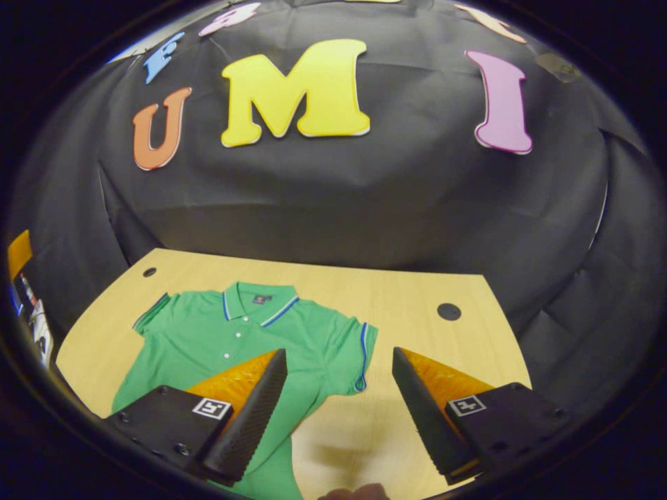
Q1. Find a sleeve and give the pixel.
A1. 355,351

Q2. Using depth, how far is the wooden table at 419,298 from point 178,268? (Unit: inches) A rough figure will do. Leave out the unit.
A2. 27

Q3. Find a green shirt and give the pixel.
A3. 217,340

